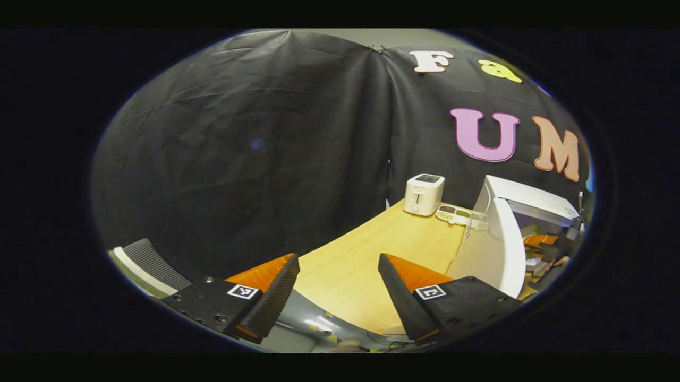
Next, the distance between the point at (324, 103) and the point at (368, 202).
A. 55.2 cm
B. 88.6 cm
A
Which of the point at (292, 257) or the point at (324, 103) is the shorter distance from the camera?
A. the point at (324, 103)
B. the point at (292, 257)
B
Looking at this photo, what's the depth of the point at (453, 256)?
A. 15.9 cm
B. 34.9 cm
B
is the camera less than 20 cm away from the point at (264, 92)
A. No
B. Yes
A
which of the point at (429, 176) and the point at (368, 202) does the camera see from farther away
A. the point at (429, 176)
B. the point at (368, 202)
B
